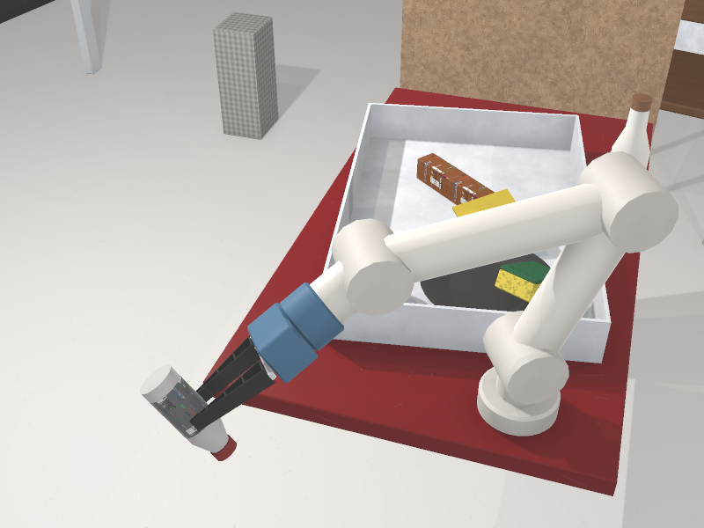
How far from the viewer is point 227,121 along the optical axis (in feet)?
10.946

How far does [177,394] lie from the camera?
965 mm

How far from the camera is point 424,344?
1211 mm

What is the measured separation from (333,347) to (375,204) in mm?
370

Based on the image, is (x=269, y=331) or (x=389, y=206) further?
(x=389, y=206)

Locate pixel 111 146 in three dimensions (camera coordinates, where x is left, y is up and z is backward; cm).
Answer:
(93.2, 45.5, -330.5)

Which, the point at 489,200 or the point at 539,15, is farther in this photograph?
the point at 539,15

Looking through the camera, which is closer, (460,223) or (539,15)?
(460,223)

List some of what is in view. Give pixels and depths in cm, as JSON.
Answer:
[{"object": "bottle", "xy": [184, 409], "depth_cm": 97.0}, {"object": "sponge", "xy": [522, 278], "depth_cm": 120.6}]

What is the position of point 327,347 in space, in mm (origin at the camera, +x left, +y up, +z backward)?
(34, -118, -1215)

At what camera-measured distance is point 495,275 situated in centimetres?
133.5

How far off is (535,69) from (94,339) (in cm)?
141.8

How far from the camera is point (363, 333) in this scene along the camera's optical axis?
3.985 feet

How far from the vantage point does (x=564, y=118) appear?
1.616m

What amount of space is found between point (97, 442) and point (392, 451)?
0.732 meters

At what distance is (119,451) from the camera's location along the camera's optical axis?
2.100m

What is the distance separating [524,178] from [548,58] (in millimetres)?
389

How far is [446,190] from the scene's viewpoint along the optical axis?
1508 mm
